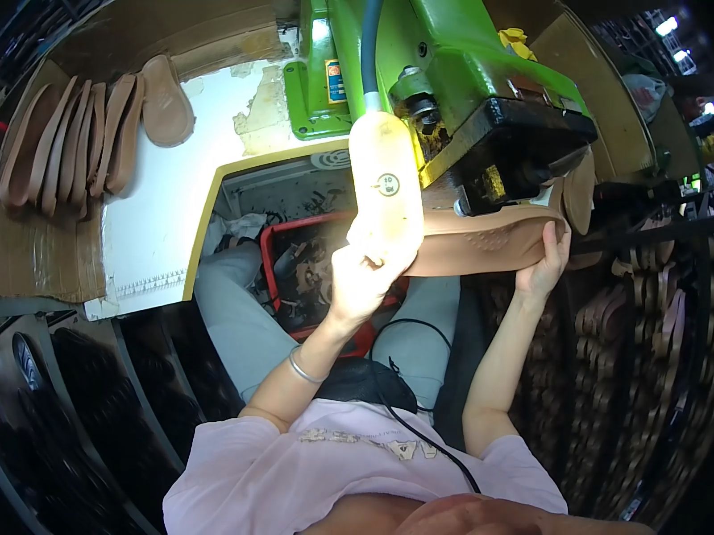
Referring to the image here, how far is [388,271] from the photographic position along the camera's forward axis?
0.947 ft

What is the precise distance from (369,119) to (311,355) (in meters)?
0.276

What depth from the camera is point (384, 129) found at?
5.13 inches

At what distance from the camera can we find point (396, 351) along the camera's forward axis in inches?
21.69

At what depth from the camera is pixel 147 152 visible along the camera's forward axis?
368mm

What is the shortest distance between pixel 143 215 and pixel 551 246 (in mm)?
639

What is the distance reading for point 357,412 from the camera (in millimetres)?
355

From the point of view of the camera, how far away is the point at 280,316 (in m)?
0.982

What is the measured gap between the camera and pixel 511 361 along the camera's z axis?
359 millimetres

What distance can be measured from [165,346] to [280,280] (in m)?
0.453

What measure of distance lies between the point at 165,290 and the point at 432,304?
1.798 feet

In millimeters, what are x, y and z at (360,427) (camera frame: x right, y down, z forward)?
(7, 214, 323)

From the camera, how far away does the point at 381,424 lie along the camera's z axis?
0.327 metres

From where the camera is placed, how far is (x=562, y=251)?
1.045ft

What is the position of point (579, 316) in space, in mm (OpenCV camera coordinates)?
(692, 153, 631)

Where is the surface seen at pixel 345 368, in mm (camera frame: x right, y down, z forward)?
(-20, 180, 466)
